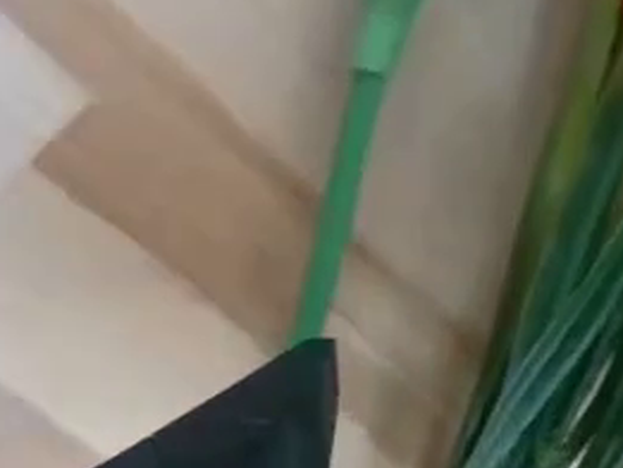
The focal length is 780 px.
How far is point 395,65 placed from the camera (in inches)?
4.48

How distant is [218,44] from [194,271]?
0.113 ft

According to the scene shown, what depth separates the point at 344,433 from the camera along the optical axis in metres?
0.133

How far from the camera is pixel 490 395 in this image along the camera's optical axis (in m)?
0.118

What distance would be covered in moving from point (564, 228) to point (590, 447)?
0.030 m

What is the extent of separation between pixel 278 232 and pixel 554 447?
5.2cm

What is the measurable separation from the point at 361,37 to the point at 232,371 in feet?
0.186

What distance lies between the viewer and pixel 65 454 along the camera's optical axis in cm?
13.6

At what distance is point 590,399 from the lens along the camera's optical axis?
3.94 inches

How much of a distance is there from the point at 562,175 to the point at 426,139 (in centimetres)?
2.3

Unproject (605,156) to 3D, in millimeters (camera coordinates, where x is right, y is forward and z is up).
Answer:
(39, 98, 10)

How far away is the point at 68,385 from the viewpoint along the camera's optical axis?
133 millimetres

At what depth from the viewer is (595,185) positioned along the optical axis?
0.325 feet

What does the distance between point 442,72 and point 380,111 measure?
0.036 ft

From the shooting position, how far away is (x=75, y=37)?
11.7cm

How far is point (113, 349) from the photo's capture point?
0.130m

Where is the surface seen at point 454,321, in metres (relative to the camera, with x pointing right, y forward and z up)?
(0.024, 0.126, -0.014)

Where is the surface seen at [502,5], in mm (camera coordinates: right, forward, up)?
(28, 111, 34)
